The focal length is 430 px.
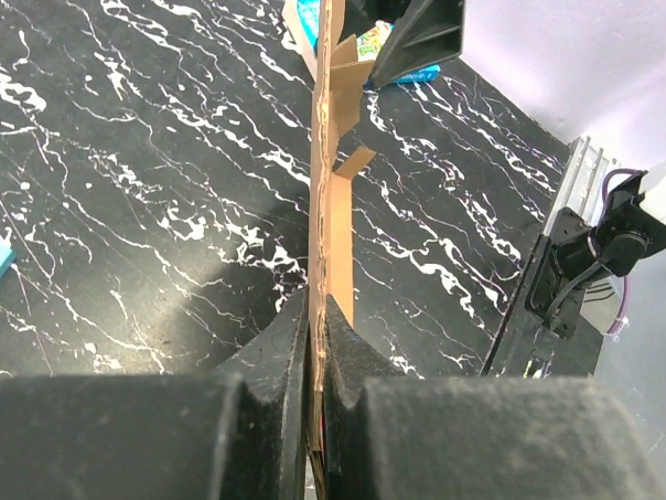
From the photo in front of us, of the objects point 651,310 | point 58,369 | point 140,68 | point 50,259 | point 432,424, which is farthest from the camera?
point 651,310

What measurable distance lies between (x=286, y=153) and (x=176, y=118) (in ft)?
0.395

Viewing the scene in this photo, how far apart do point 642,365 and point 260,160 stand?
21.54 inches

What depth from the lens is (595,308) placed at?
0.577 meters

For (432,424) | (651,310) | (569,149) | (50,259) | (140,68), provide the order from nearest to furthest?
(432,424) → (50,259) → (140,68) → (651,310) → (569,149)

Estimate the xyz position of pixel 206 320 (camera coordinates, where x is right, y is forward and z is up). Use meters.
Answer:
(-0.110, 0.372, -0.061)

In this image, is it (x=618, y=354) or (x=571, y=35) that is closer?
(x=618, y=354)

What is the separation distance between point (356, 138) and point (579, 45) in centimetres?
39.4

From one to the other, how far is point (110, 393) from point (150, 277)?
0.365 meters

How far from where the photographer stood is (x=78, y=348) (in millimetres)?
325

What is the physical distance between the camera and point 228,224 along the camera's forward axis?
0.418m

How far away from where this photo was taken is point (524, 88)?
0.712 metres

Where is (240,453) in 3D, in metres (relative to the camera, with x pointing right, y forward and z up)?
(-0.009, 0.041, -0.020)

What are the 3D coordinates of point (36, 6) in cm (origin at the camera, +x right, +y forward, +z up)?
(-30.8, 43.5, 25.4)

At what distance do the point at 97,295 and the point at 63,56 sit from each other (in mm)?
257

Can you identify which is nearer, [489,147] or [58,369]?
[58,369]

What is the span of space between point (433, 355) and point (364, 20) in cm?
32.9

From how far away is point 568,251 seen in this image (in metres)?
0.551

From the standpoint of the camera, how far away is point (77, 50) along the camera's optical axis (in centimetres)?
43.2

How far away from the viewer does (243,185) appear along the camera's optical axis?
1.451ft

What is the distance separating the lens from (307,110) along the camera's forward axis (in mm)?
520

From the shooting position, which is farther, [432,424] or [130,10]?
[130,10]

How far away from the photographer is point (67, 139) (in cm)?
38.9
